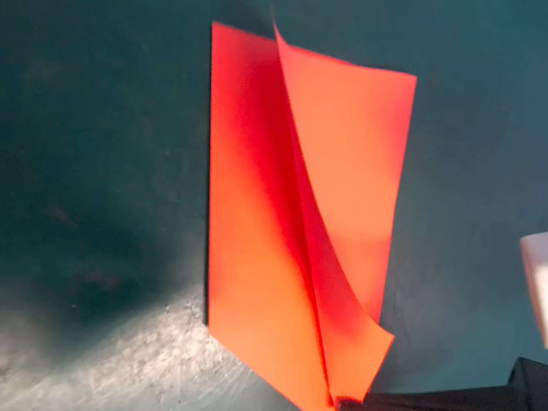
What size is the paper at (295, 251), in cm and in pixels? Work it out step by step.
True size ≈ 14.5 cm
Edges: (283, 395), (314, 53)
Size in the image = √((314 - 283)² + (395 - 53)²) = 343 px
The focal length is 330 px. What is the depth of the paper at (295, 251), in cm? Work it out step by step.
Distance from the camera = focal length × true size / size in the image = 330 × 14.5 / 343 = 14.0 cm
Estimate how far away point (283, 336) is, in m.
0.156
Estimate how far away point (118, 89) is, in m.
0.106
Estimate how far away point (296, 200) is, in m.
0.143
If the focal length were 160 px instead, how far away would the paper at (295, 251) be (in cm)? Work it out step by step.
Distance from the camera = focal length × true size / size in the image = 160 × 14.5 / 343 = 6.8 cm
